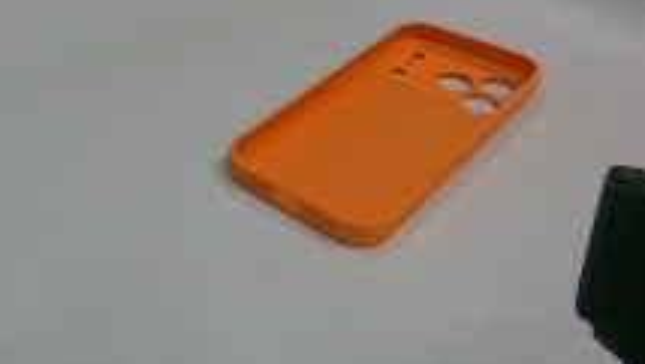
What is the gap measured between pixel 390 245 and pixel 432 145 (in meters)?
0.064

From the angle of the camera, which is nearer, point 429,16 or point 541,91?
point 541,91

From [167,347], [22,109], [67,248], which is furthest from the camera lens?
[22,109]

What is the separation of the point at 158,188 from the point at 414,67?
0.152m

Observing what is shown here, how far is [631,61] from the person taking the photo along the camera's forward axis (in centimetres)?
36.7

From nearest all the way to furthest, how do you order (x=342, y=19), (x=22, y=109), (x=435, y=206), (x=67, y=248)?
(x=67, y=248) → (x=435, y=206) → (x=22, y=109) → (x=342, y=19)

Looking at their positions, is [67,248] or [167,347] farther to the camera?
[67,248]

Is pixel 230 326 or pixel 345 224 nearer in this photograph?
pixel 230 326

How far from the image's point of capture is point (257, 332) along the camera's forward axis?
0.211 metres

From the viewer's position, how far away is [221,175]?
26.9cm

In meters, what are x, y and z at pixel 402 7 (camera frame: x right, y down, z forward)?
(0.046, -0.104, 0.403)

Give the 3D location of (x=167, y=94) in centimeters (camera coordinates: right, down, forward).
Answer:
(-7.6, -4.3, 31.2)

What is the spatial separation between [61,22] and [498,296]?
0.921 ft

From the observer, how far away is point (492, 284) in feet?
0.781

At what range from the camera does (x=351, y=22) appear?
0.384 meters

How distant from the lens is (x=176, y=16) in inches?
14.91

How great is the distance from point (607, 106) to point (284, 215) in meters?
0.171

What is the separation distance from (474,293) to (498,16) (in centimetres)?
21.8

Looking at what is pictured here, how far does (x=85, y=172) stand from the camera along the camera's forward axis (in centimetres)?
26.2

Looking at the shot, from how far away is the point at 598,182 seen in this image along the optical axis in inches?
11.30

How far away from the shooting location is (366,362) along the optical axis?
0.207 meters

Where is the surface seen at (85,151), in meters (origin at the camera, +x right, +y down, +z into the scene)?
(-0.103, -0.013, 0.272)

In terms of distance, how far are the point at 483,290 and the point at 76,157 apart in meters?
0.169
